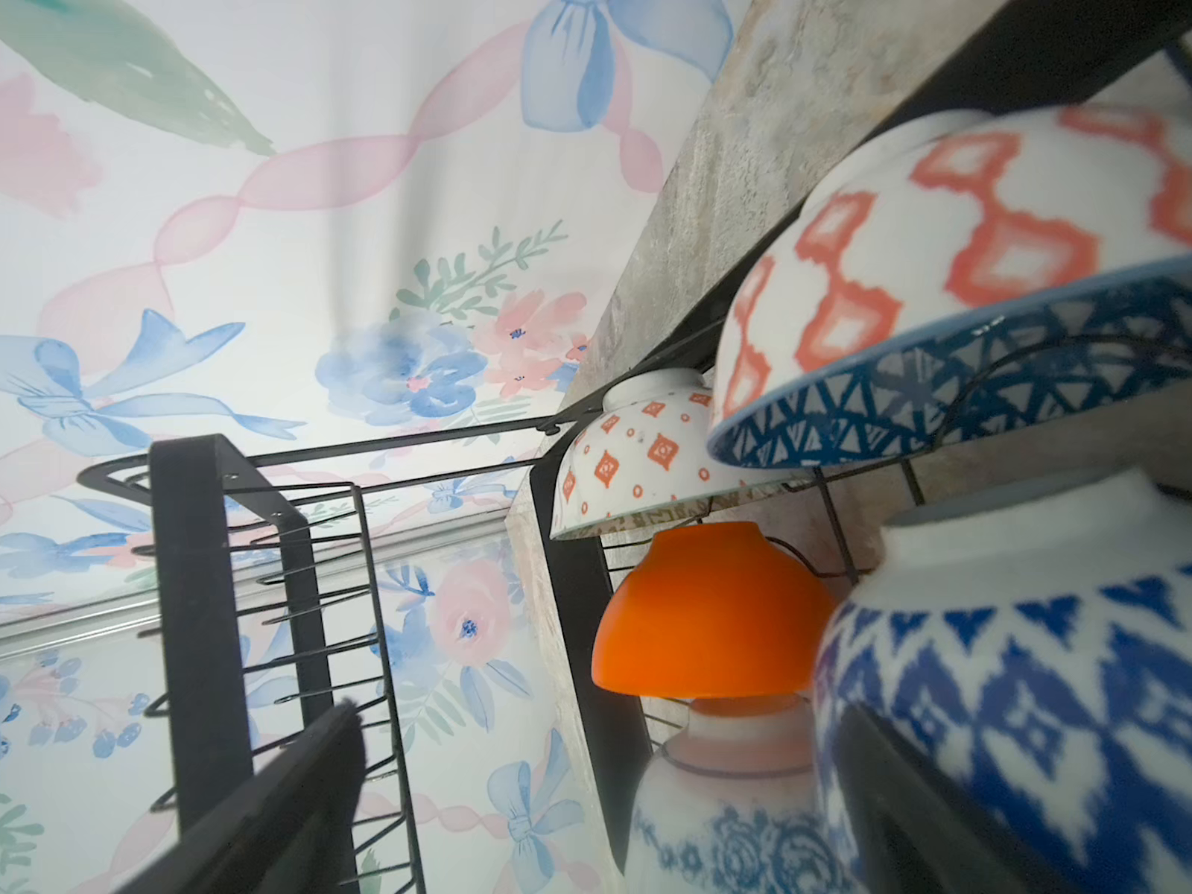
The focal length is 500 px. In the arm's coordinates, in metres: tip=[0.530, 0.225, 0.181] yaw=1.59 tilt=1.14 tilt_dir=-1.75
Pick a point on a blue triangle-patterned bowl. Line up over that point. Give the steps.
Blue triangle-patterned bowl: at (1007, 364)
Going straight down, the gripper lands at: (804, 648)
Offset right in the image ~ -0.012 m, after correcting for the viewing angle (in raw pixels, the point is right of the landing spot)
Offset up in the image ~ 0.055 m
Image right, in the arm's axes = (cos(yaw), sin(yaw)) = (cos(1.59), sin(1.59)) = (-0.019, 1.000)
Image up, in the arm's axes = (-sin(yaw), cos(yaw)) = (-1.000, -0.019)
Move = offset right * image right + offset up * image up = -0.012 * (-0.019, 1.000) + 0.055 * (-1.000, -0.019) = (-0.055, -0.013) m
New position = tip + move = (0.530, 0.225) + (-0.055, -0.013) = (0.475, 0.212) m
Distance to move = sqrt((-0.055)**2 + (-0.013)**2) = 0.057 m
Already lined up (within 0.02 m)? 0.057 >= 0.02, so no
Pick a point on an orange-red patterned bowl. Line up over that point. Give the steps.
Orange-red patterned bowl: at (1026, 224)
Going straight down, the gripper lands at: (804, 648)
Offset right in the image ~ 0.026 m
Offset up in the image ~ 0.084 m
Image right, in the arm's axes = (cos(yaw), sin(yaw)) = (cos(1.59), sin(1.59)) = (-0.019, 1.000)
Image up, in the arm's axes = (-sin(yaw), cos(yaw)) = (-1.000, -0.019)
Move = offset right * image right + offset up * image up = 0.026 * (-0.019, 1.000) + 0.084 * (-1.000, -0.019) = (-0.084, 0.024) m
New position = tip + move = (0.530, 0.225) + (-0.084, 0.024) = (0.446, 0.249) m
Distance to move = sqrt((-0.084)**2 + 0.024**2) = 0.087 m
Already lined up (within 0.02 m)? 0.087 >= 0.02, so no
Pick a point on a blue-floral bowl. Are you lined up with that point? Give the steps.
Blue-floral bowl: at (728, 819)
Going straight down, the gripper lands at: (804, 648)
Offset right in the image ~ -0.029 m
Offset up in the image ~ -0.087 m
Image right, in the arm's axes = (cos(yaw), sin(yaw)) = (cos(1.59), sin(1.59)) = (-0.019, 1.000)
Image up, in the arm's axes = (-sin(yaw), cos(yaw)) = (-1.000, -0.019)
Move = offset right * image right + offset up * image up = -0.029 * (-0.019, 1.000) + (-0.087) * (-1.000, -0.019) = (0.088, -0.027) m
New position = tip + move = (0.530, 0.225) + (0.088, -0.027) = (0.618, 0.198) m
Distance to move = sqrt(0.088**2 + (-0.027)**2) = 0.092 m
Lined up (within 0.02 m)? 0.092 >= 0.02, so no
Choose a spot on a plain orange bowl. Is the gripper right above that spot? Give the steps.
Plain orange bowl: at (705, 613)
Going straight down, the gripper lands at: (804, 648)
Offset right in the image ~ -0.057 m
Offset up in the image ~ -0.030 m, after correcting for the viewing angle (in raw pixels, the point is above the landing spot)
Image right, in the arm's axes = (cos(yaw), sin(yaw)) = (cos(1.59), sin(1.59)) = (-0.019, 1.000)
Image up, in the arm's axes = (-sin(yaw), cos(yaw)) = (-1.000, -0.019)
Move = offset right * image right + offset up * image up = -0.057 * (-0.019, 1.000) + (-0.030) * (-1.000, -0.019) = (0.031, -0.056) m
New position = tip + move = (0.530, 0.225) + (0.031, -0.056) = (0.561, 0.169) m
Distance to move = sqrt(0.031**2 + (-0.056)**2) = 0.064 m
Lined up (within 0.02 m)? 0.064 >= 0.02, so no
